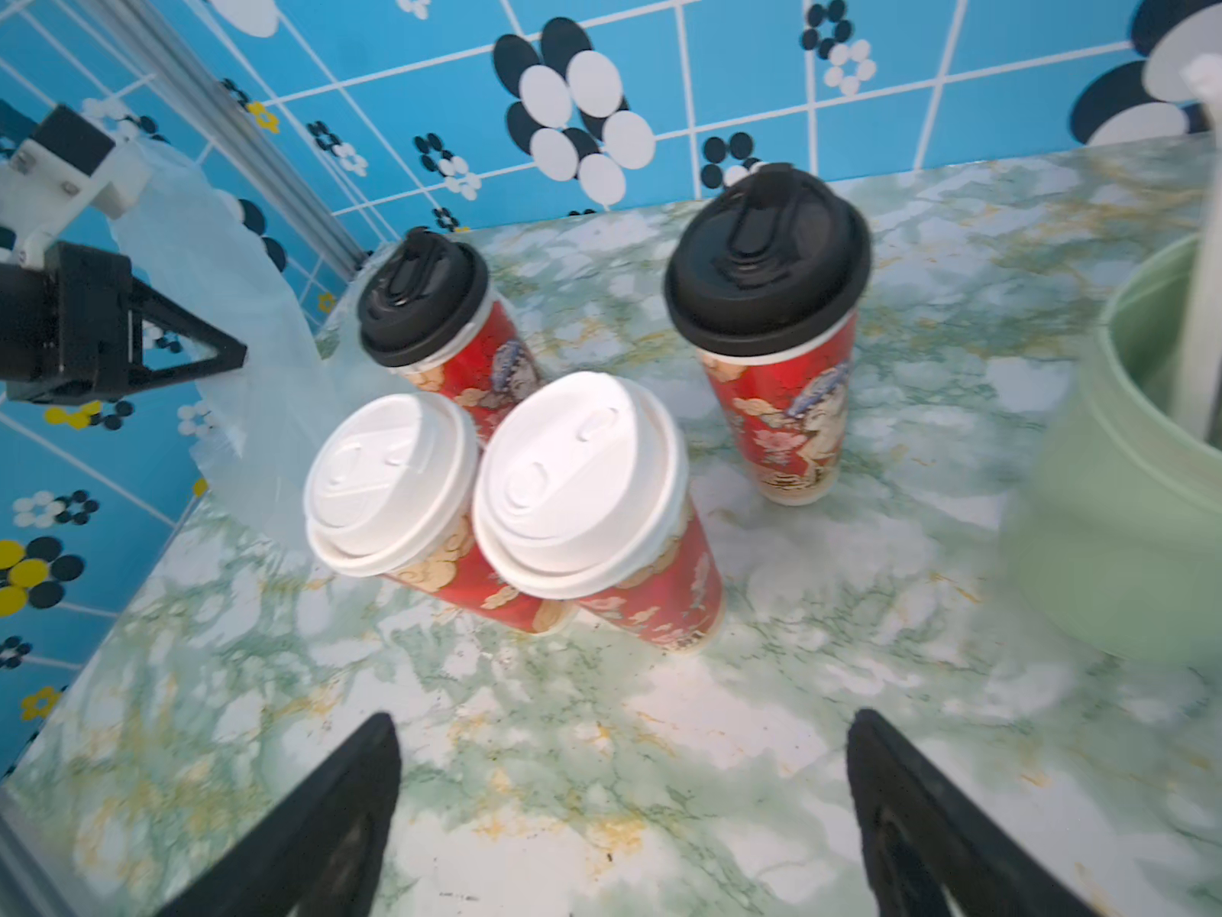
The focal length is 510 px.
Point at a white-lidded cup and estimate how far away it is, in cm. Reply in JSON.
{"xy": [587, 523], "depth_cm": 17.6}
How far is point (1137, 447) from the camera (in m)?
0.169
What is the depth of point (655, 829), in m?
0.274
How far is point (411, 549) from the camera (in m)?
0.220
